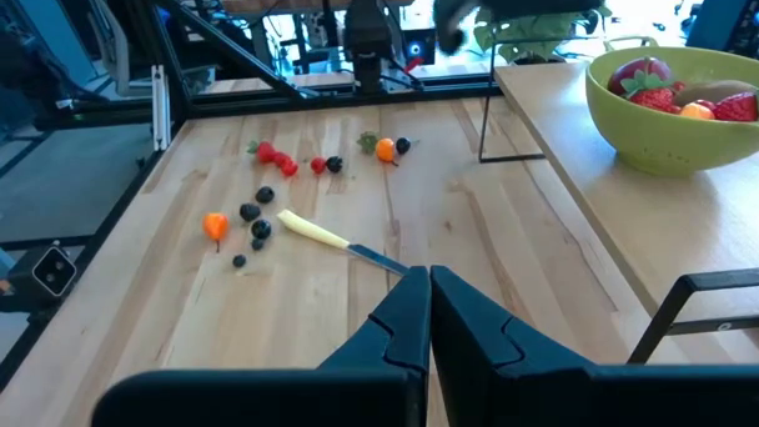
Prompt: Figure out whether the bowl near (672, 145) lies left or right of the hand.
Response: right

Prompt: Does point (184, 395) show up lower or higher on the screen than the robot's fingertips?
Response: Lower

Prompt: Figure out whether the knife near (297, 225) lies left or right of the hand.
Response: left

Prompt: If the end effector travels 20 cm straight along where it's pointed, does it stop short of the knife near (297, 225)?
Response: Yep

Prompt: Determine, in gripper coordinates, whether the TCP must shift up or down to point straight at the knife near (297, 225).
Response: down

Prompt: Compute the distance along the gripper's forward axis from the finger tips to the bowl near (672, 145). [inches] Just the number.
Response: 7.5

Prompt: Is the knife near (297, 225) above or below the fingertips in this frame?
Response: Above

